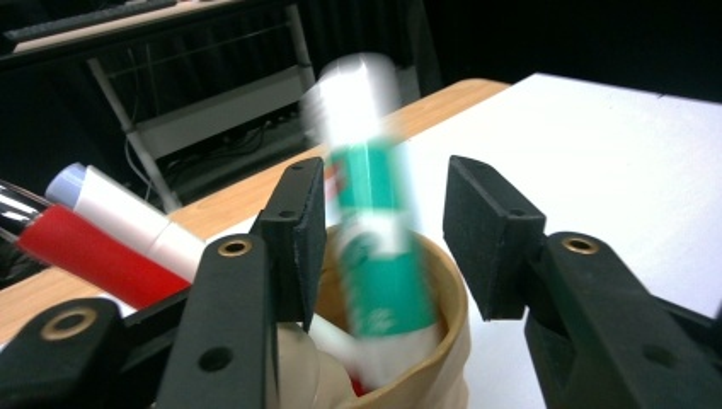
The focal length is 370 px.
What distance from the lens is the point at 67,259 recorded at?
8.1cm

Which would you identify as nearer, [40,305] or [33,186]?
[40,305]

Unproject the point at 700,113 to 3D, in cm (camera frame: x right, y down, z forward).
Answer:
(27.9, -7.5, 30.1)

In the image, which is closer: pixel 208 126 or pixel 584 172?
pixel 584 172

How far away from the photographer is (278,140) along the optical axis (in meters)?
1.995

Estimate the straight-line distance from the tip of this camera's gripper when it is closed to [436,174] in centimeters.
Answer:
19.7

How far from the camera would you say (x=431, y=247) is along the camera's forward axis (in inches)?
4.43

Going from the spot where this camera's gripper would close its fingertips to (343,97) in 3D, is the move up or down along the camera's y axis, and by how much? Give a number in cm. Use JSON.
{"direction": "up", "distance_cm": 2.9}

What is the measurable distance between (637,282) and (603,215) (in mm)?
195

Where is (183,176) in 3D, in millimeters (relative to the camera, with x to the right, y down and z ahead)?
(-890, -144, 1849)

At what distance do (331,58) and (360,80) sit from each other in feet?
7.311

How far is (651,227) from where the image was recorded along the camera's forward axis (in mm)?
213

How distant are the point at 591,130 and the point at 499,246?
0.293m

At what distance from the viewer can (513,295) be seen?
0.083 m

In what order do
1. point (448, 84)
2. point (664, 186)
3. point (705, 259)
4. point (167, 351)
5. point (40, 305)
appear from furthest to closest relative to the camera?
1. point (448, 84)
2. point (40, 305)
3. point (664, 186)
4. point (705, 259)
5. point (167, 351)

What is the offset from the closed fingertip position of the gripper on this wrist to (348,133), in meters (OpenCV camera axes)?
(-0.008, -0.016, 0.002)

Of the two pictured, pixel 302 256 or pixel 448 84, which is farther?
pixel 448 84

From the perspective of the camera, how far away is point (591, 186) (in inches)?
9.91

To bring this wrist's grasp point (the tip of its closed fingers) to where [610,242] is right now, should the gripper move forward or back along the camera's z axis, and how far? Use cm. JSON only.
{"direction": "forward", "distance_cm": 10.2}

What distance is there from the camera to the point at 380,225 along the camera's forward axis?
10.3 centimetres

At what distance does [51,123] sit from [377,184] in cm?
162.6

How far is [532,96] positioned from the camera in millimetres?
381

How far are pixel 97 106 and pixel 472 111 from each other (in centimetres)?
161.7

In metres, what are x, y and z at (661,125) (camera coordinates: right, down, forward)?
(0.245, -0.065, 0.298)

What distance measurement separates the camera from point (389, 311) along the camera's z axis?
0.097 metres

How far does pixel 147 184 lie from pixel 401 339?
177.8 cm

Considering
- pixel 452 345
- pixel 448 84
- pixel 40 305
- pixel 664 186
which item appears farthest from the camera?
pixel 448 84
